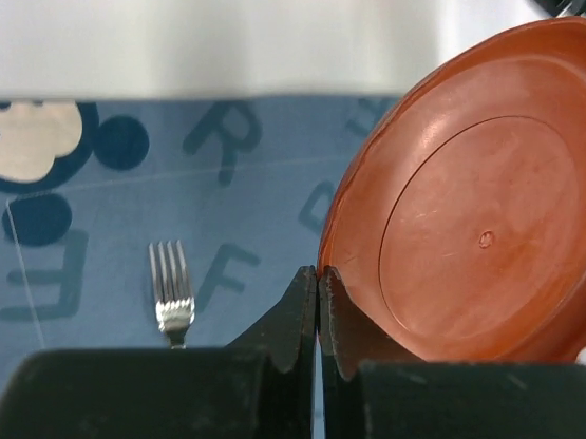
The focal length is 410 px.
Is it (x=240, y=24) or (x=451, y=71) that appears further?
(x=240, y=24)

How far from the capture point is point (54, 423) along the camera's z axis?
32mm

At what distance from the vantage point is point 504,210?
175 millimetres

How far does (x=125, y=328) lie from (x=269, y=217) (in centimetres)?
13.0

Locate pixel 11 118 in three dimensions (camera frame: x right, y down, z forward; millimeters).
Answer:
(-155, -55, 234)

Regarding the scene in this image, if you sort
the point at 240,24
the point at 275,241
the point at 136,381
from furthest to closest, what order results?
the point at 275,241 → the point at 240,24 → the point at 136,381

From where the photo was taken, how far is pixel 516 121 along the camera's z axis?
0.532ft

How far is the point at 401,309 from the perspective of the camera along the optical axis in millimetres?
171

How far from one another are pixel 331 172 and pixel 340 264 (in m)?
0.217

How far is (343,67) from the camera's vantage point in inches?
13.65

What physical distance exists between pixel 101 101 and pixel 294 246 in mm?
176

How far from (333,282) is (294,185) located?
21.9 cm

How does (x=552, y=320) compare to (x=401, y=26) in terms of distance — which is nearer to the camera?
(x=552, y=320)

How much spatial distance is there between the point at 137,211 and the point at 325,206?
0.505 ft

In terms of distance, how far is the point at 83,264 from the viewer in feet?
0.872

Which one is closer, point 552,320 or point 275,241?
point 552,320

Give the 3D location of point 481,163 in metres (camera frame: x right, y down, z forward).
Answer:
(0.077, -0.023, 0.163)

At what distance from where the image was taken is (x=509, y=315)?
0.648 feet

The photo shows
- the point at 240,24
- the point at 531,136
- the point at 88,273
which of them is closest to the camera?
the point at 531,136

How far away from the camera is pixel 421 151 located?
15.1 cm

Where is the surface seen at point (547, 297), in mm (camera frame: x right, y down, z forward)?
(129, 39, 201)

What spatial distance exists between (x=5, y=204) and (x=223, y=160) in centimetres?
13.3

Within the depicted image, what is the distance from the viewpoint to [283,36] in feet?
1.024
